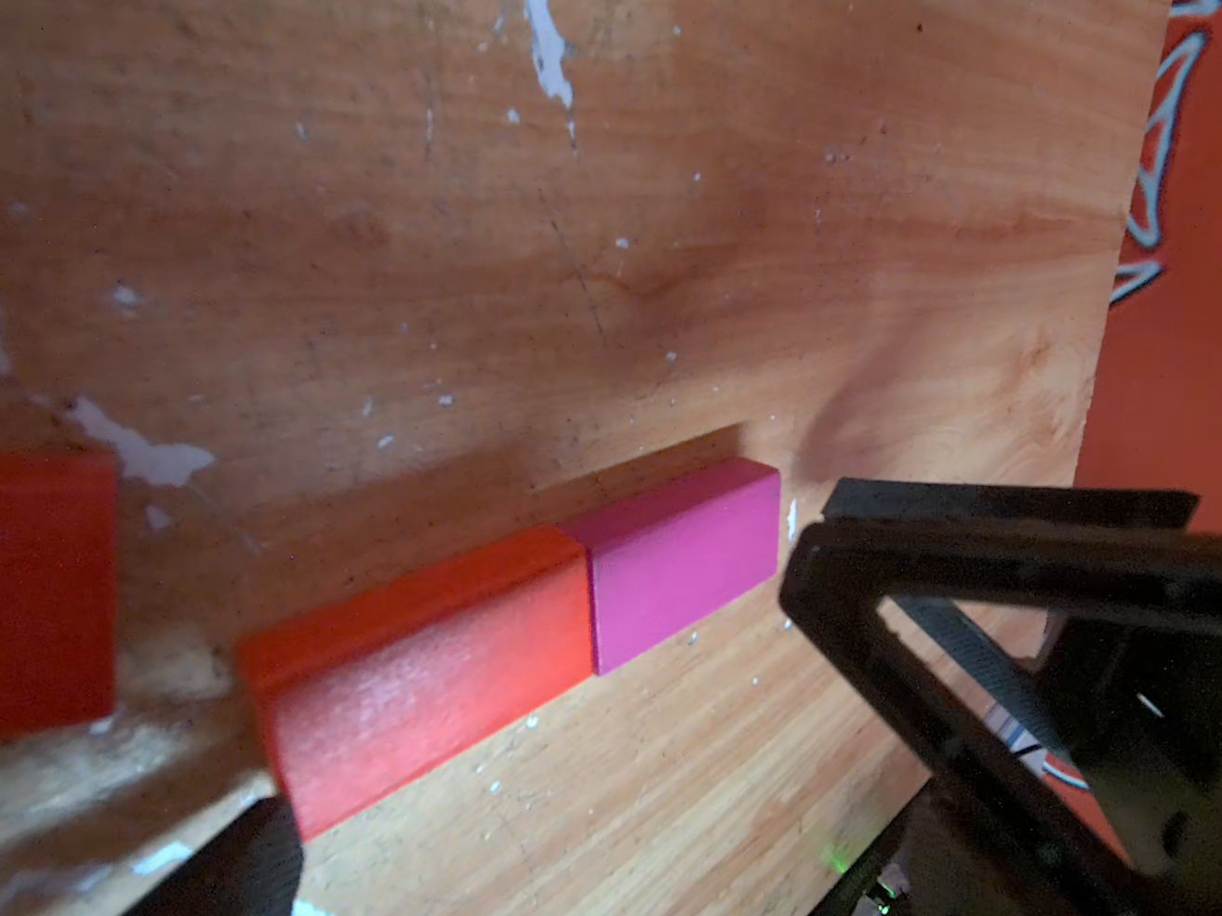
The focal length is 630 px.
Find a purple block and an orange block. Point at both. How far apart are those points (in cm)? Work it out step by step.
Purple block: at (684, 544), depth ≈ 13.6 cm
Orange block: at (386, 680), depth ≈ 9.8 cm
Gap in the image plane ≈ 5.4 cm
Depth gap = 13.6 - 9.8 = 3.8 cm
Straight-line distance = sqrt(gap in the image plane^2 + depth gap^2) = sqrt(5.4^2 + 3.8^2) = 6.6 cm
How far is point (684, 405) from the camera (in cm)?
14.8
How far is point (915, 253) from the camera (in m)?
0.201
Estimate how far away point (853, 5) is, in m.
0.154
